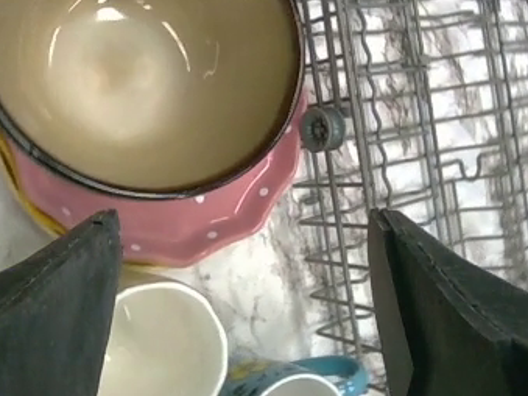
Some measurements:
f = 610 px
Q: To slide the pink dotted plate seen at (165,233) away from the centre of the photo, which side of it should I push, right or left?
A: right
Q: To spot the mug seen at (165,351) near the beginning of an edge-to-edge sweep of the photo, should the sweep begin at the right or left edge?
A: left
